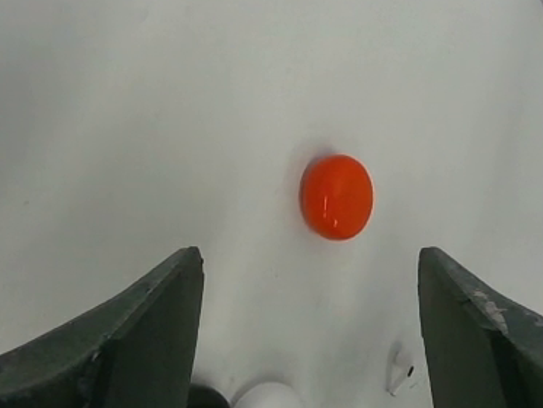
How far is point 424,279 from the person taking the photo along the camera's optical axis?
13.7 centimetres

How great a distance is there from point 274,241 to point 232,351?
0.200 ft

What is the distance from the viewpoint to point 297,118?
12.52 inches

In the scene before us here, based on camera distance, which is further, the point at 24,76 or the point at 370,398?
the point at 370,398

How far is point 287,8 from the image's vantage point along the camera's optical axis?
310mm

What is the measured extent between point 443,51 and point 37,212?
31.4 cm

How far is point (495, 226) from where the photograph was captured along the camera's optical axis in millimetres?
480

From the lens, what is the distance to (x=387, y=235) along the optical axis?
14.78 inches

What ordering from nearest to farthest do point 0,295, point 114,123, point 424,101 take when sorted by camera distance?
point 0,295, point 114,123, point 424,101

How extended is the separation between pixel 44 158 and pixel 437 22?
30.4 cm

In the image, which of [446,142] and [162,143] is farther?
[446,142]

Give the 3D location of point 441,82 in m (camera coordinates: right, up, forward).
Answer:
(0.128, 0.092, 0.416)

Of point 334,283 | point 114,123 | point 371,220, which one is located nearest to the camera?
point 114,123

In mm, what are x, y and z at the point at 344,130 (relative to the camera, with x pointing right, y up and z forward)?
(45, 45, 344)

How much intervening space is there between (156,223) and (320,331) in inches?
5.02

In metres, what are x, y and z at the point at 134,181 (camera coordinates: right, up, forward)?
(-0.059, 0.010, 0.253)

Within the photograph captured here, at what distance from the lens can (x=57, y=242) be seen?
0.760 ft

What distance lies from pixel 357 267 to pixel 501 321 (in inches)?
10.36

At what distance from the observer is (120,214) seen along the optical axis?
249mm

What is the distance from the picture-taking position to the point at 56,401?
0.219 ft

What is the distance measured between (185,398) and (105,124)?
0.145 m

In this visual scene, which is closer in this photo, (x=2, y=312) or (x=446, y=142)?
(x=2, y=312)

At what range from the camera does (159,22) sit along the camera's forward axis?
0.259 metres
